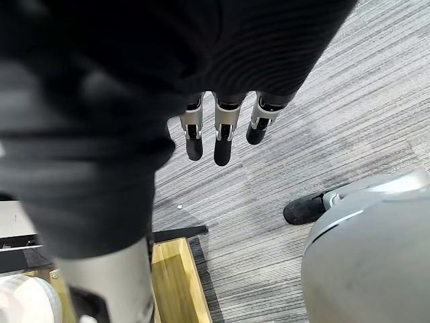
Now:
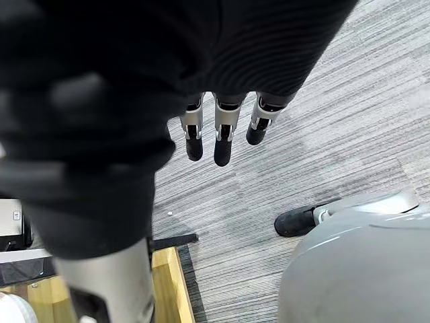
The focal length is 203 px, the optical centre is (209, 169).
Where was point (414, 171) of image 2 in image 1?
[425, 152]
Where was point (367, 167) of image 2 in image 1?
[376, 151]
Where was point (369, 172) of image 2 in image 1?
[379, 156]
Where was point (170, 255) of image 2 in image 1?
[181, 246]
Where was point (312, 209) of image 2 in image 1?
[321, 195]
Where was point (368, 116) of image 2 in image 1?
[375, 98]
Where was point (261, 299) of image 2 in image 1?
[272, 286]
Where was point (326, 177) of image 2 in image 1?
[335, 163]
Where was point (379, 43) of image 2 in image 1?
[384, 24]
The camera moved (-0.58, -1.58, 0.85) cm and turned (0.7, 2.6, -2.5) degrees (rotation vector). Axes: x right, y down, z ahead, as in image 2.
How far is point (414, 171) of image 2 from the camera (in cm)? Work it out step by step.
Same point in image 1: (425, 152)
Lens distortion: small
With the camera's turn undone = (425, 152) rotated by (-0.7, -2.6, 2.5) degrees = (407, 164)
Parallax in x = 407 - 414 = -7 px, too small to triangulate
Depth ~ 45.2 cm
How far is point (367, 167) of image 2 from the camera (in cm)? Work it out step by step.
Same point in image 1: (376, 151)
Lens distortion: small
With the camera's turn undone = (376, 151) rotated by (-0.7, -2.6, 2.5) degrees = (362, 161)
Parallax in y = 161 - 167 = -6 px, too small to triangulate
Depth ~ 48.8 cm
